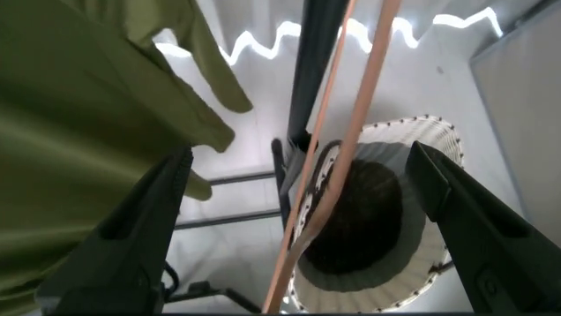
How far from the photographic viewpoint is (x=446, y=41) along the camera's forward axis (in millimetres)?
1192

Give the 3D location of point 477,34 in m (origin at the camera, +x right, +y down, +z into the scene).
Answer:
(0.842, -0.526, 1.202)

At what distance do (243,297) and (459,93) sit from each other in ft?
3.778

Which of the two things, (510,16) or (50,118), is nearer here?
(50,118)

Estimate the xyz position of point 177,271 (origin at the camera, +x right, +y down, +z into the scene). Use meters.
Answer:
(-0.362, 0.399, 0.992)

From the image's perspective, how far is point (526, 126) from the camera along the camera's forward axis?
101.5 cm

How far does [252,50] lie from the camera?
45.36 inches

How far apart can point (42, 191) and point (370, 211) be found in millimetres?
927

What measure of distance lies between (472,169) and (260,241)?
85.3 centimetres

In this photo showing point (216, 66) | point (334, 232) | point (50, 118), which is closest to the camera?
point (50, 118)

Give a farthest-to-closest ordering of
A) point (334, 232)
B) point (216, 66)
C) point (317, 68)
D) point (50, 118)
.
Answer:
1. point (334, 232)
2. point (216, 66)
3. point (50, 118)
4. point (317, 68)

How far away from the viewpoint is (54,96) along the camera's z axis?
23.4 cm

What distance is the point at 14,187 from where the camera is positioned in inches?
9.38

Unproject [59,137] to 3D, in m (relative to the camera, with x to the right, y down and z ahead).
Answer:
(-0.196, -0.018, 0.247)

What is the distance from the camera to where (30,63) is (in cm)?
20.3

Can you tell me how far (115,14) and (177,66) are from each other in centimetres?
97.5

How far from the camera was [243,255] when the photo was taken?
1008 mm

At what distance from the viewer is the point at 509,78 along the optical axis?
1.052 m

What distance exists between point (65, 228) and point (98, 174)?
2.98 inches

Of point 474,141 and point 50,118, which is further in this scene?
point 474,141

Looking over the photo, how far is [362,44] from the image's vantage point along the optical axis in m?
1.171

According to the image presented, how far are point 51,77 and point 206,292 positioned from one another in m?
0.929

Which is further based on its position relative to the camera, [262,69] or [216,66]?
[262,69]
